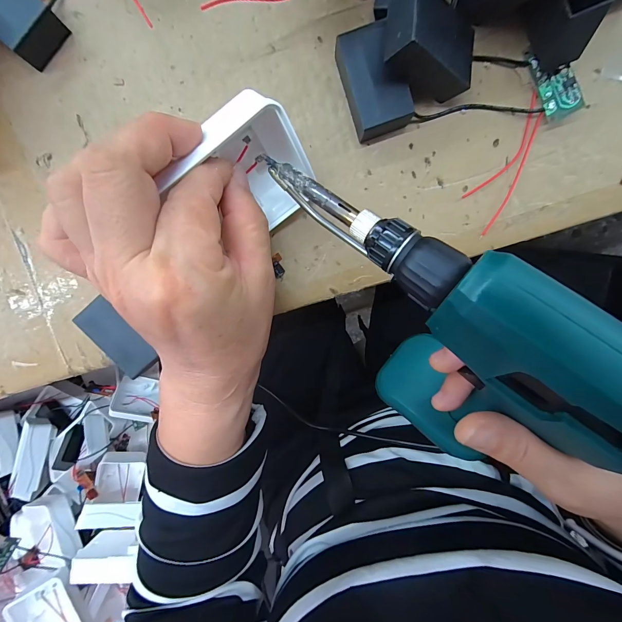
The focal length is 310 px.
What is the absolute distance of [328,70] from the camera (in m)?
0.173

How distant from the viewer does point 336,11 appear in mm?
169

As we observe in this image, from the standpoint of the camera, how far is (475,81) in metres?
0.175

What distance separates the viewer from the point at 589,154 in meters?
0.179

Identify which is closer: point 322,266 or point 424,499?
point 322,266

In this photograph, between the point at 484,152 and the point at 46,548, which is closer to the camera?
the point at 484,152

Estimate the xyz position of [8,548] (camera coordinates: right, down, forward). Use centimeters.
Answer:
(-36.2, 28.5, 36.6)

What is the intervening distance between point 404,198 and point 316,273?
0.226 ft

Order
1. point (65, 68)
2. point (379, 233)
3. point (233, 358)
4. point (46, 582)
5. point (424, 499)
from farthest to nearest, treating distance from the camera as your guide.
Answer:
point (46, 582), point (424, 499), point (65, 68), point (233, 358), point (379, 233)

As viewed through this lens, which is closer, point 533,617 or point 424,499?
point 533,617

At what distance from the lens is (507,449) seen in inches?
5.17

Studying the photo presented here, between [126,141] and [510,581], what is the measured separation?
0.272 meters

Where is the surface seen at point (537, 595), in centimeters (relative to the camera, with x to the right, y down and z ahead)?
(11.6, 14.6, 15.7)

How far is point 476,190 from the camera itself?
0.599 feet

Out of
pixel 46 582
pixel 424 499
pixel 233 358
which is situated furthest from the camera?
pixel 46 582

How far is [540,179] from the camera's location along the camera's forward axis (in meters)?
0.181

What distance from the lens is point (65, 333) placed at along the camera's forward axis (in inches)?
7.45

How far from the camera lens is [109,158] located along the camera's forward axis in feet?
0.335

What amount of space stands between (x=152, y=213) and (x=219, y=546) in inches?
8.15

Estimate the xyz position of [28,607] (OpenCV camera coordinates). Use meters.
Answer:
(-0.319, 0.335, 0.346)

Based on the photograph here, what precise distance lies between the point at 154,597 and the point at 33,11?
0.339m

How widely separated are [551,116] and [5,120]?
1.019 feet

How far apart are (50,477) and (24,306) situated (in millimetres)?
363
